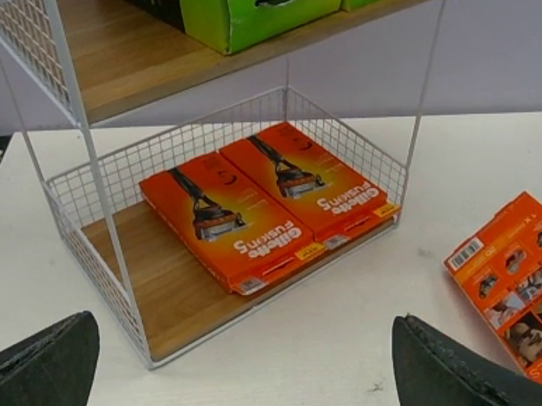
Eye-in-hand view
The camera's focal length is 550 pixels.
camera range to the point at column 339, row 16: 15 in
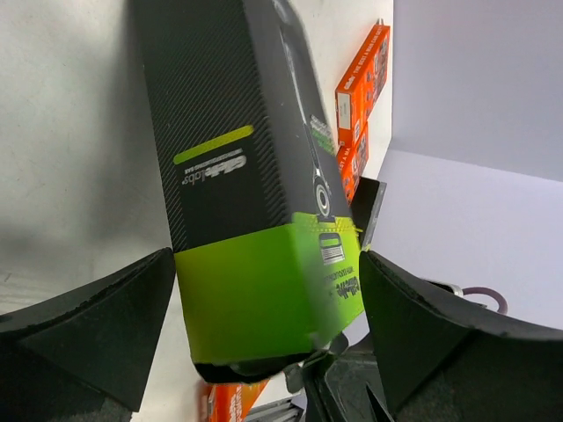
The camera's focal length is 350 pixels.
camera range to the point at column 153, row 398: 11 in
